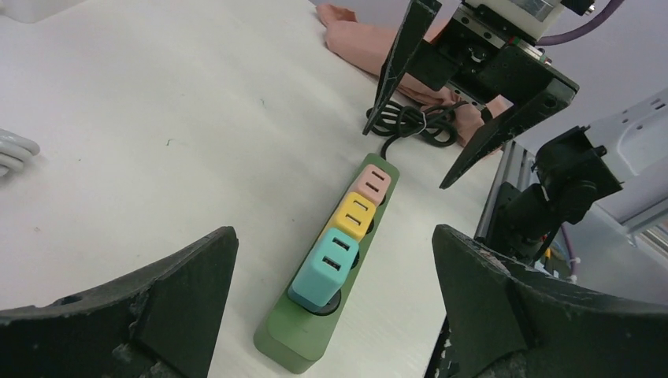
How far from the camera would you say the teal plug at <321, 270> is? Reply in plain English. -> Relative to the camera, the teal plug at <321, 270> sits at a depth of 20.8 centimeters.
Work out how far pixel <485, 72> is from the camera's viewpoint. Reply in plain English. -> Along the camera's viewing axis, pixel <485, 72> is 26.7 centimeters out.
Figure out the depth difference between pixel <624, 239> and the closer pixel <22, 302>
Reply in plain English. -> In this image, pixel <624, 239> is behind pixel <22, 302> by roughly 45.3 centimeters.
distance camera pixel <633, 34>
Reply in plain English. -> The distance between the lens and pixel <633, 34> is 56.0 centimeters.
how far away is pixel <485, 72> from the teal plug at <321, 270>
Reply in plain English. -> Measured in 3D, the distance from the teal plug at <321, 270> to pixel <485, 72> is 19.9 centimeters.
